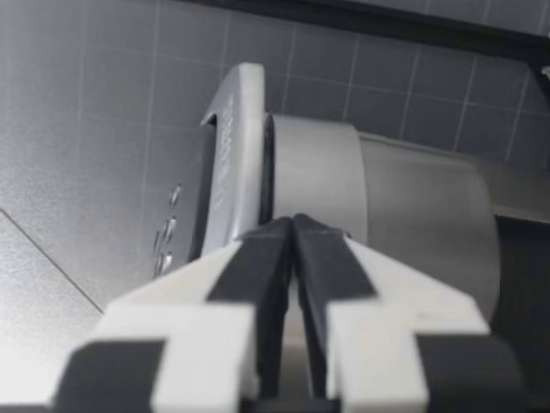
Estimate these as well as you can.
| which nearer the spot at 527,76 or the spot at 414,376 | The spot at 414,376 |
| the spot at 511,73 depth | 40.4 cm |
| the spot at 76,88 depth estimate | 39.3 cm |
